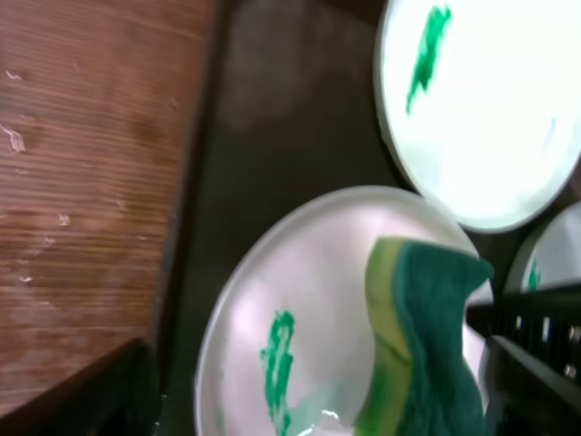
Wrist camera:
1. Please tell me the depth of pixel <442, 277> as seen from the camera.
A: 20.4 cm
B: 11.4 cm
A
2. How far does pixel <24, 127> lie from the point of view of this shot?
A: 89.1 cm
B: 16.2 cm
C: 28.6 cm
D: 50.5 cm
B
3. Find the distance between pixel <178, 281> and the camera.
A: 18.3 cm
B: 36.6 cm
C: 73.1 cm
A
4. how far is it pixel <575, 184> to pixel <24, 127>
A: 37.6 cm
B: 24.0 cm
A
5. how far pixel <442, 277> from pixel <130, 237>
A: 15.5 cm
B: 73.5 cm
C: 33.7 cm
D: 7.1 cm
A
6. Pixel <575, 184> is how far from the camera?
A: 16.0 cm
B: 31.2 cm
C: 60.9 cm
B
